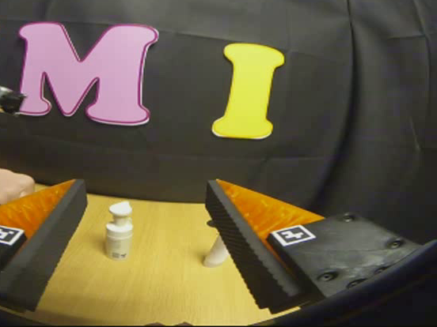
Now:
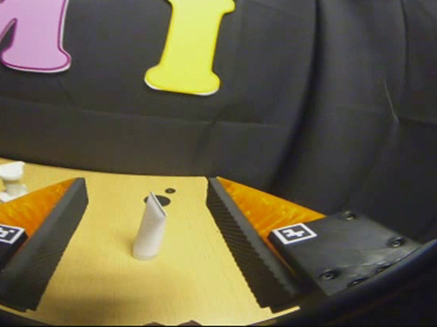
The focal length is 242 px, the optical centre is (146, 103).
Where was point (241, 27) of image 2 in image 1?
[289, 77]
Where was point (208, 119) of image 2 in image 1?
[261, 157]
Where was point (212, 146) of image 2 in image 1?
[263, 179]
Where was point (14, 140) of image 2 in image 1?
[95, 179]
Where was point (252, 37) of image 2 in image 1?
[298, 85]
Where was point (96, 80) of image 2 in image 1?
[172, 130]
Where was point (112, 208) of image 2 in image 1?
[183, 234]
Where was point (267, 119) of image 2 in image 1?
[309, 154]
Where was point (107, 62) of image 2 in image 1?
[181, 115]
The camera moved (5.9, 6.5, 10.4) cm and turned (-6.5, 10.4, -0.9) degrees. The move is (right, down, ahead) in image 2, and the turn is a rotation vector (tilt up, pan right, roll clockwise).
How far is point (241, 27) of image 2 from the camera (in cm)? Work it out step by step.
Same point in image 1: (289, 77)
Lens distortion: too large to triangulate
Depth by eye ≈ 51.3 cm
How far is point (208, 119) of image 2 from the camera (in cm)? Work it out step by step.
Same point in image 1: (261, 157)
Lens distortion: too large to triangulate
Depth by eye ≈ 55.6 cm
